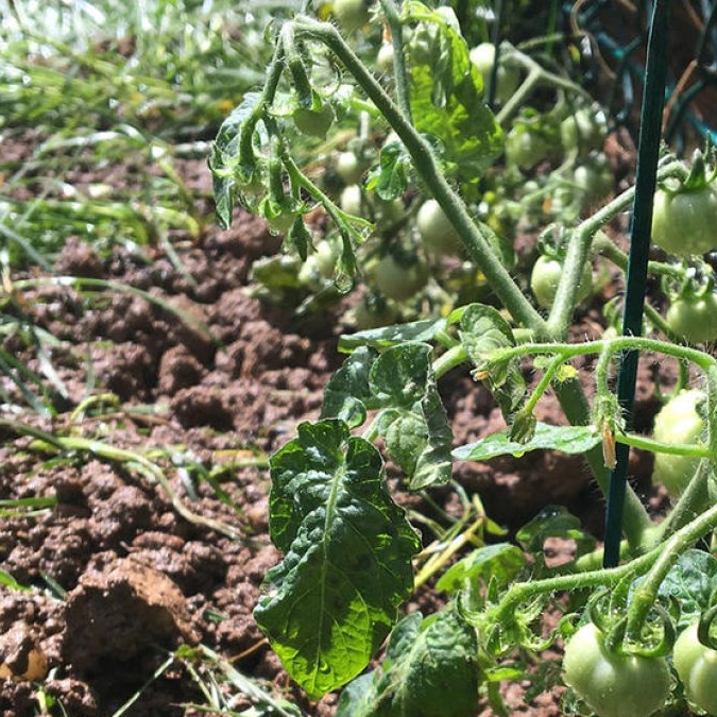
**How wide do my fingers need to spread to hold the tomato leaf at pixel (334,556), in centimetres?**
roughly 4 centimeters

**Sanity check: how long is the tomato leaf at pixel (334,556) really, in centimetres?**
roughly 8 centimeters

